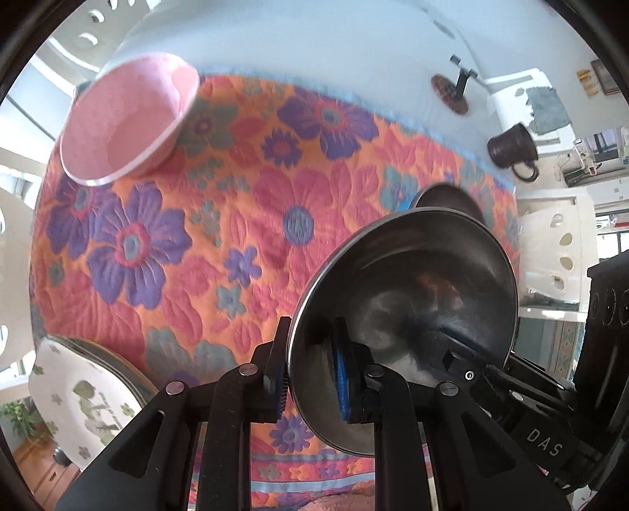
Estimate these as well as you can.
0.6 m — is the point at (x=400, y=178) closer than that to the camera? Yes.
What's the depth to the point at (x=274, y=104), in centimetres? 21.1 cm.
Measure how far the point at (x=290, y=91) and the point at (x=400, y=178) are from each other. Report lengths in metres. 0.158 m.
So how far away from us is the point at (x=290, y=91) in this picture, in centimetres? 21.7 cm.
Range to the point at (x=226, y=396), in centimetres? 6.2 cm.
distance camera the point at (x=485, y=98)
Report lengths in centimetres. 35.1 cm.
